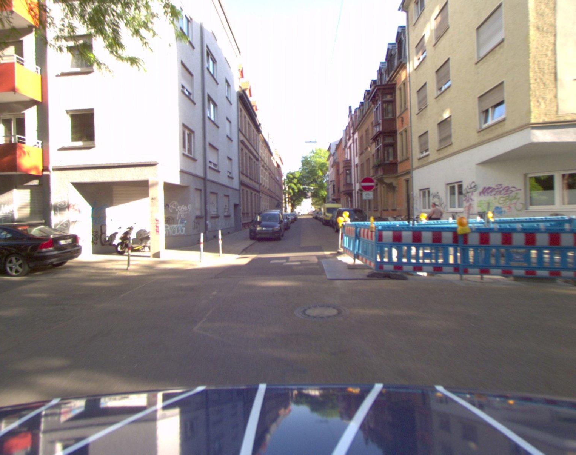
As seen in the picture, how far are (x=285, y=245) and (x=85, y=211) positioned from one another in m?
10.7

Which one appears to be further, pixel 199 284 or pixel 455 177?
pixel 455 177

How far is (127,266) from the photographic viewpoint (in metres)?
11.2

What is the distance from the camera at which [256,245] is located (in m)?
17.8

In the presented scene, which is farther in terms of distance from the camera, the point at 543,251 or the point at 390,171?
the point at 390,171

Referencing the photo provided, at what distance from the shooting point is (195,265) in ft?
37.5

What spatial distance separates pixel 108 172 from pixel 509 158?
13.9 m

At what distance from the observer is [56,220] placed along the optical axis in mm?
12731

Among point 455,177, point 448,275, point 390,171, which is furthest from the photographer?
point 390,171

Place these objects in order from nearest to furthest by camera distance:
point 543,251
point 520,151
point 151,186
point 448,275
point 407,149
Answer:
point 543,251, point 448,275, point 520,151, point 151,186, point 407,149

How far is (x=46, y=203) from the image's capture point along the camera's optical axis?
12101 millimetres

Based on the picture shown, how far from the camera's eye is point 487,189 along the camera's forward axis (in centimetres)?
1407

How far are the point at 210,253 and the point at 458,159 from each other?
1172 centimetres

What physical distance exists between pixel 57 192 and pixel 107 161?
230 centimetres

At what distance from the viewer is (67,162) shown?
1195cm

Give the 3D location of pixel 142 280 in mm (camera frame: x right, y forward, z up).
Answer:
(-4044, 9232, -1435)

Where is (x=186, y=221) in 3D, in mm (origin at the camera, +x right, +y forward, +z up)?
(-4706, 15267, 293)

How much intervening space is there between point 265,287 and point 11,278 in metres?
6.85

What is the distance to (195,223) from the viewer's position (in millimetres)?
16005

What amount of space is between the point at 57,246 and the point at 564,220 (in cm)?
1606

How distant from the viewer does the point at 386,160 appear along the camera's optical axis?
96.9 feet

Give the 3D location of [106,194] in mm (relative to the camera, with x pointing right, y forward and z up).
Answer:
(-7180, 12913, 1285)

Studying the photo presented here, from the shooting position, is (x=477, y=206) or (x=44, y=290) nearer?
(x=44, y=290)
